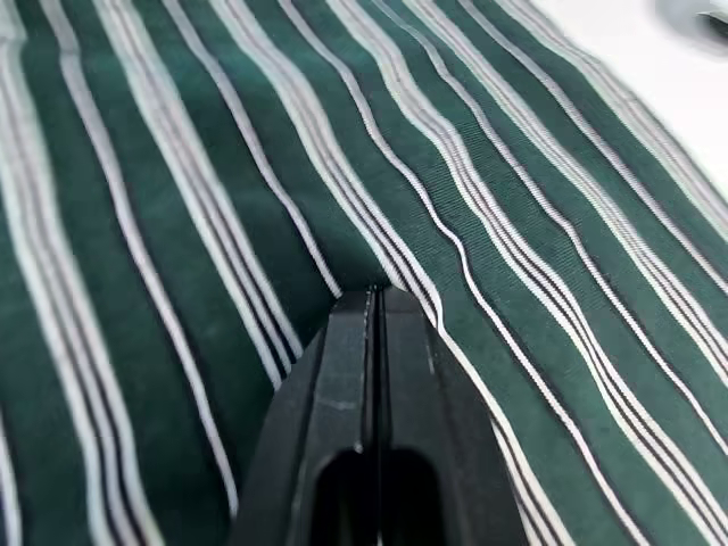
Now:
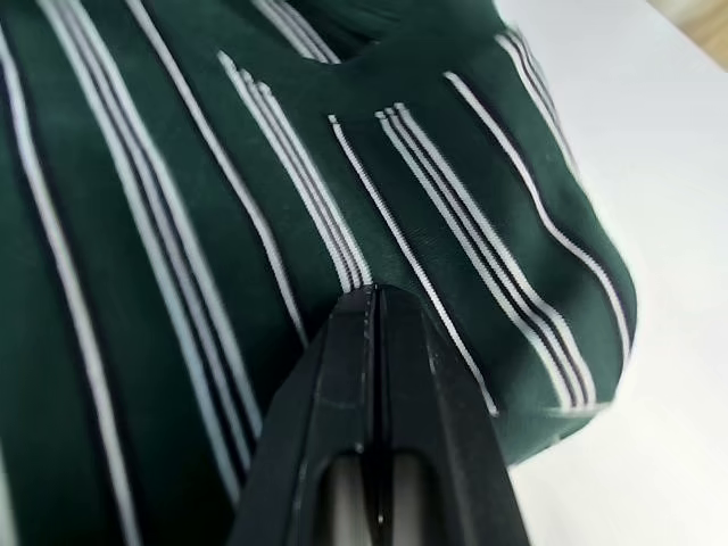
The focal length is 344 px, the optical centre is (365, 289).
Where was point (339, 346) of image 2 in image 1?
on the gripper
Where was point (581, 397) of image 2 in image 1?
out of view
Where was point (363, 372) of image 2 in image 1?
on the gripper
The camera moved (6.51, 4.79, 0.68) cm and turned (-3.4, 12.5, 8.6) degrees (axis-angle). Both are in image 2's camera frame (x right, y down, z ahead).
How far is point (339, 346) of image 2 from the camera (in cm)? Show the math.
Same point in image 1: it moves with the camera, so can't triangulate
Depth ~ 6.6 cm
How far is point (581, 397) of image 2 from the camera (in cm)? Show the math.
Same point in image 1: out of view, so can't triangulate
Depth ~ 9.8 cm
